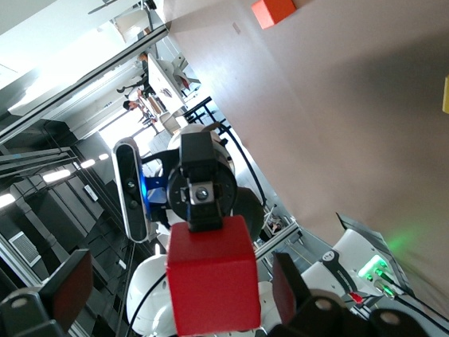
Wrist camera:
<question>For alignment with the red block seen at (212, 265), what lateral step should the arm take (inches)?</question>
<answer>0.6 right</answer>
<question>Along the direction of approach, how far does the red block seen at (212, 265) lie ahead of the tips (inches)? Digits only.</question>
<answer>1.6</answer>
